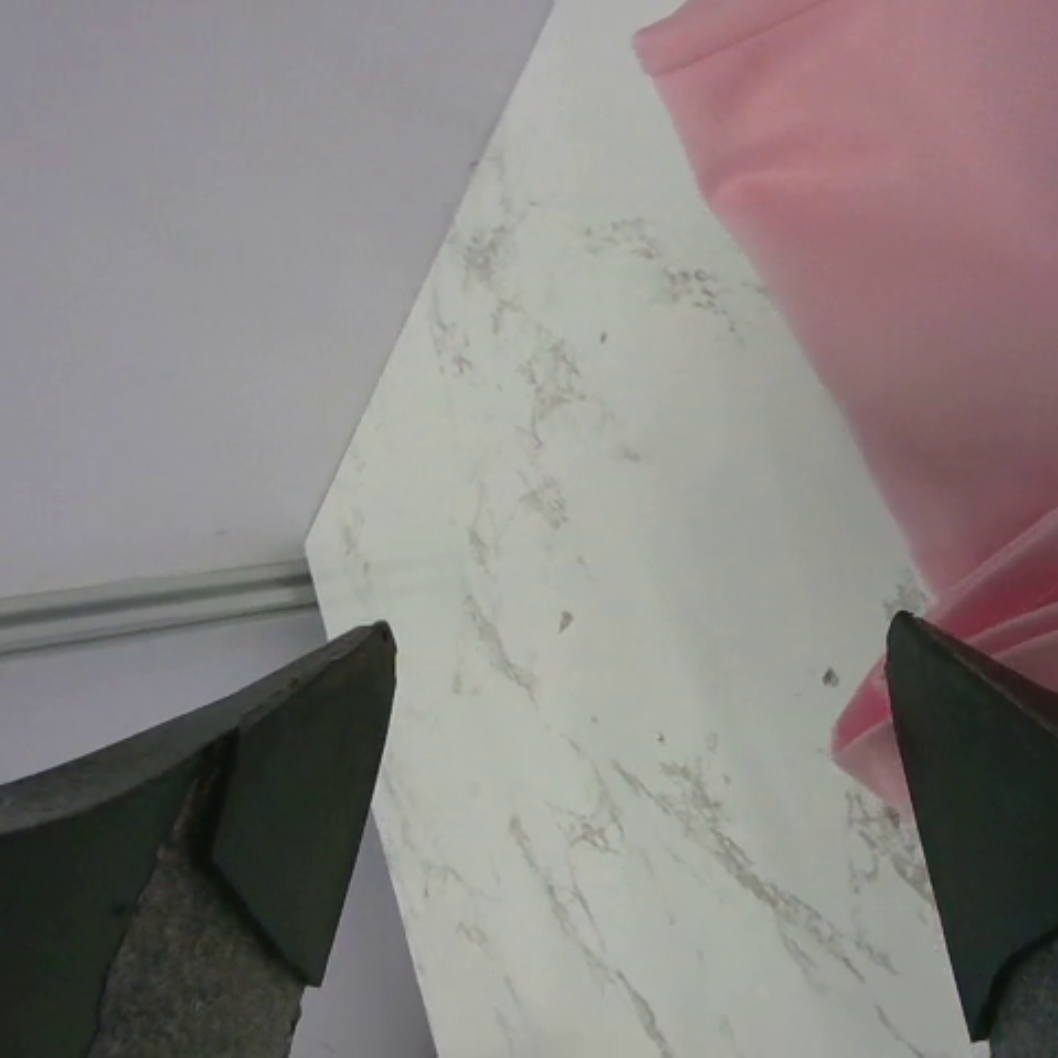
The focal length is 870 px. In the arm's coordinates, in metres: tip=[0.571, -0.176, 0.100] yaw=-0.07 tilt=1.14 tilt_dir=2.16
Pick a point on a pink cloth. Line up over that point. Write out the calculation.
Pink cloth: pixel (1039, 225)
Going straight down, the gripper lands at: (913, 596)
Gap right in the picture ≈ 0.033 m
Gap up in the picture ≈ 0.073 m
Picture right, in the arm's axes = (cos(yaw), sin(yaw)) = (cos(-0.07), sin(-0.07)) = (0.998, -0.070)
Picture up, in the arm's axes = (-sin(yaw), cos(yaw)) = (0.070, 0.998)
Move = gap right * picture right + gap up * picture up = 0.033 * (0.998, -0.070) + 0.073 * (0.070, 0.998) = (0.038, 0.071) m
Target = tip + move = (0.571, -0.176) + (0.038, 0.071) = (0.609, -0.105) m
Distance to move = sqrt(0.038^2 + 0.071^2) = 0.081 m
Lined up before the move (within 0.02 m)? 0.081 >= 0.02, so no
